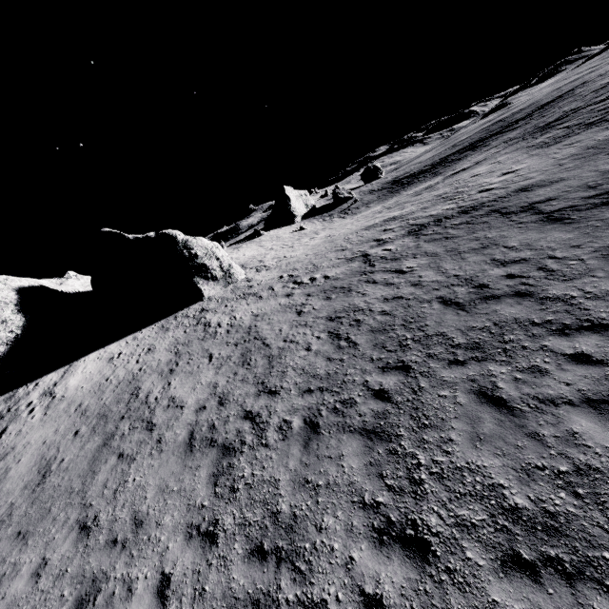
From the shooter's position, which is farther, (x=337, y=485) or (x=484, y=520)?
(x=337, y=485)

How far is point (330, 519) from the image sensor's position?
5520 millimetres

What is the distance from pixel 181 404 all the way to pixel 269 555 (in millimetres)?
7206

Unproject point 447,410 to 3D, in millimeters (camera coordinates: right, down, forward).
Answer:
(3013, 2232, 6406)

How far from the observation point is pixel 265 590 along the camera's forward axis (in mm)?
4973

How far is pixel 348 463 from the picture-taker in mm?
6344

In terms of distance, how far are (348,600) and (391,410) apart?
11.5 feet

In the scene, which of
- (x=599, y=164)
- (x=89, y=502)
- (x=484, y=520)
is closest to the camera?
(x=484, y=520)

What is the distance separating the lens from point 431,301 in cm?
1039

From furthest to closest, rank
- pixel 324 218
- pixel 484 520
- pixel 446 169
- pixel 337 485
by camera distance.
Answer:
pixel 324 218 > pixel 446 169 > pixel 337 485 > pixel 484 520

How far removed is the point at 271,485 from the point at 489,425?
4.65m

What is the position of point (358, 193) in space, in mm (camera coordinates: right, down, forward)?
(11863, -24460, 67188)

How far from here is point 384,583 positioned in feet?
14.4

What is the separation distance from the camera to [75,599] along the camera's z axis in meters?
6.25

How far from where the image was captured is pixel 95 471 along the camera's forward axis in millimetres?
9805

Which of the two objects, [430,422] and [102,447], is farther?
[102,447]

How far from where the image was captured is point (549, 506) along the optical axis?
14.2 ft

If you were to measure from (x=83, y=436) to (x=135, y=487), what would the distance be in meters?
5.45

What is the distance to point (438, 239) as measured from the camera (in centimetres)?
1512

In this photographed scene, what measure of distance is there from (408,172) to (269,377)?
61.2m

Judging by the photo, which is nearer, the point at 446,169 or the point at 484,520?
the point at 484,520

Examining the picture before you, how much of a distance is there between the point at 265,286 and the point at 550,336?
1624 cm

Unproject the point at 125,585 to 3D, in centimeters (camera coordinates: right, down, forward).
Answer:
(-358, 561, 607)
